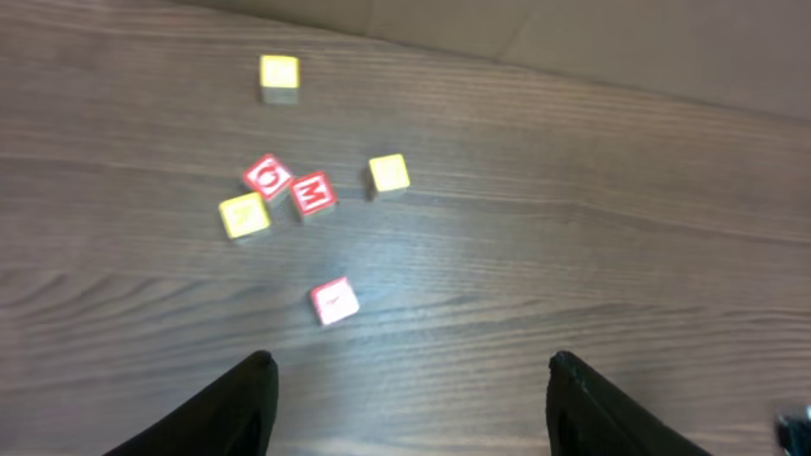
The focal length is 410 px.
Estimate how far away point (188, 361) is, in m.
0.313
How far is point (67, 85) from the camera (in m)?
0.337
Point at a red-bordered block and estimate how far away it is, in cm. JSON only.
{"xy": [269, 177], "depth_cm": 32.8}
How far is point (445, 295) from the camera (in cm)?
37.3
